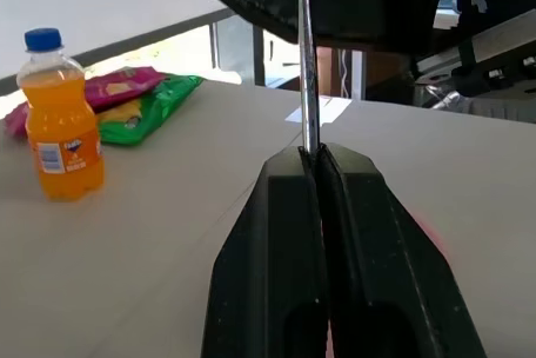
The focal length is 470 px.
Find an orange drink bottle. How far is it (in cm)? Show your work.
Location: (60, 132)
Edge pixels: (45, 29), (74, 199)
Size in the image = √((74 − 45)² + (199 − 29)²) = 172 px
Physical size ≈ 16.4 cm
Depth = focal length × physical size ÷ size in the image = 470 × 16.4 ÷ 172 = 44.8 cm
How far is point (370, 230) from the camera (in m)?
0.07
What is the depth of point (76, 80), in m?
0.42
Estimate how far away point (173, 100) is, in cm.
63.1
